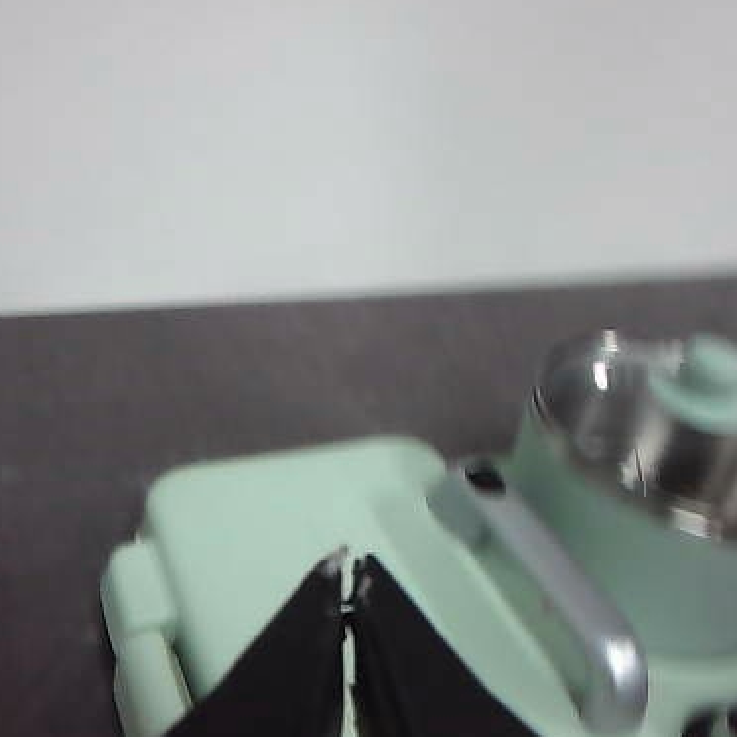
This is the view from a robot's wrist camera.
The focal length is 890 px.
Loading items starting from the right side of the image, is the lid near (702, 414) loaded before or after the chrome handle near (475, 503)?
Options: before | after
before
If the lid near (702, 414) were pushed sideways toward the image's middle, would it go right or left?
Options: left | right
left
